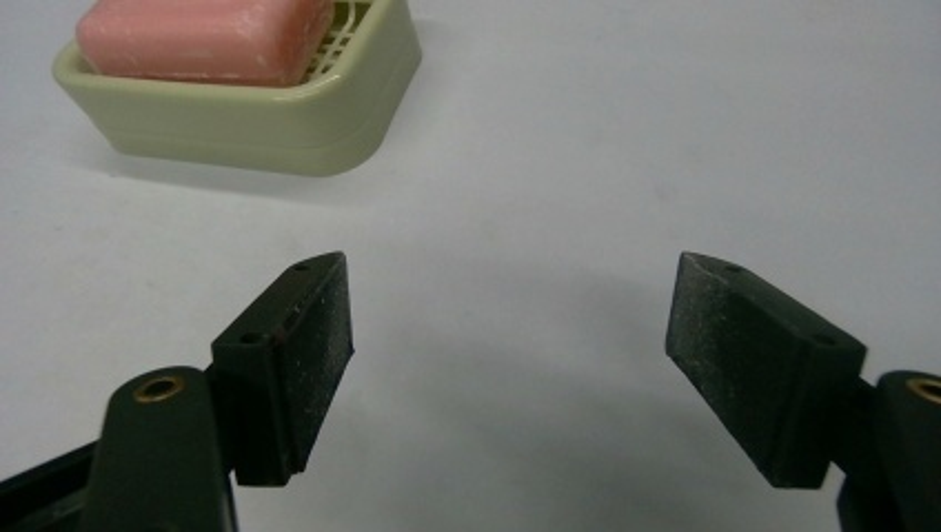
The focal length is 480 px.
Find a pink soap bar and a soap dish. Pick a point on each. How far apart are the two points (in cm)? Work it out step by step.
Pink soap bar: at (205, 41), depth ≈ 15.6 cm
Soap dish: at (305, 129), depth ≈ 15.7 cm
Gap across the image ≈ 4.4 cm
Depth gap = 15.7 − 15.6 = 0.1 cm
Distance = √(gap across the image² + depth gap²) = √(4.4² + 0.1²) = 4.4 cm
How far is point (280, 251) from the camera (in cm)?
15.8
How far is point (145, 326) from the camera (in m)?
0.149
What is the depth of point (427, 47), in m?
0.207
